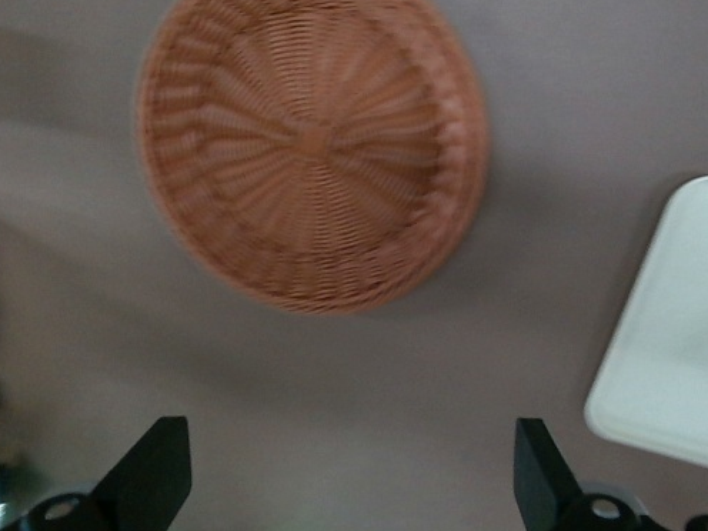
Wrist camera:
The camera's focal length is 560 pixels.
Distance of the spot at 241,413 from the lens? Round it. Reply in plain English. 25 inches.
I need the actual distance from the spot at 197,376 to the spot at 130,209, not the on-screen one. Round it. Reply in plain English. Best guess: 8 inches.
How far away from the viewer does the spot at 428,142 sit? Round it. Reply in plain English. 18 inches from the camera.
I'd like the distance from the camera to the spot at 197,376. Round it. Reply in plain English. I'd say 25 inches.
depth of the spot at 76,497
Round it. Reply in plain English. Roughly 5 inches.
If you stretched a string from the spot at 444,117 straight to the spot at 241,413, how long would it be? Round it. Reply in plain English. It's about 15 inches.
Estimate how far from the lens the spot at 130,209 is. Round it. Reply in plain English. Looks like 22 inches.
